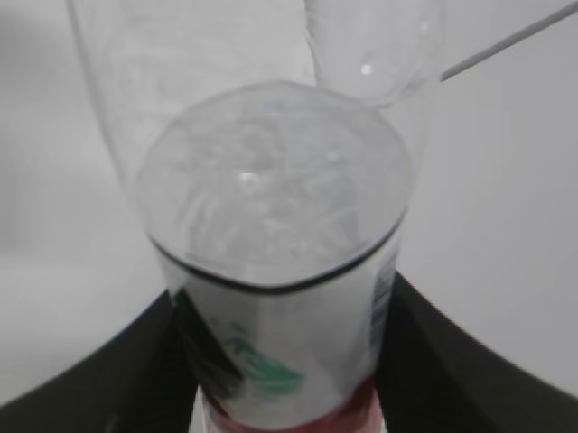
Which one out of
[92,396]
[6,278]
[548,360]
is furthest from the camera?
[548,360]

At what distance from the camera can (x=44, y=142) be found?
232mm

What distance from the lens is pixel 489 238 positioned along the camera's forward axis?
286 mm

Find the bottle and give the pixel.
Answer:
(281, 234)

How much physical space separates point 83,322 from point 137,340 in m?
0.155

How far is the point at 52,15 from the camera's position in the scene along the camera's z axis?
0.262 metres

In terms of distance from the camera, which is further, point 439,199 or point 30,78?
point 439,199

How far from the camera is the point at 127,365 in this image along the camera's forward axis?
0.242ft

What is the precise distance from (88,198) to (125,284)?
51 millimetres

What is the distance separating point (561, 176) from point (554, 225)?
0.102 ft

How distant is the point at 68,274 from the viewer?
21.8 centimetres

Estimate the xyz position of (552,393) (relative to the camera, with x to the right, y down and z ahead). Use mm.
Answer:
(38, 28, 65)

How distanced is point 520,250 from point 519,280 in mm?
19

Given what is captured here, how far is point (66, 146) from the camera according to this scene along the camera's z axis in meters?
0.240

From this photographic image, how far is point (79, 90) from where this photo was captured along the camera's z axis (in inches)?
10.16

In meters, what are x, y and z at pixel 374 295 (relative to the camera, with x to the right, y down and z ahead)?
(0.021, 0.023, 0.109)

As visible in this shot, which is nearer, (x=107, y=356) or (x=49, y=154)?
(x=107, y=356)

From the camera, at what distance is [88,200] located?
239mm
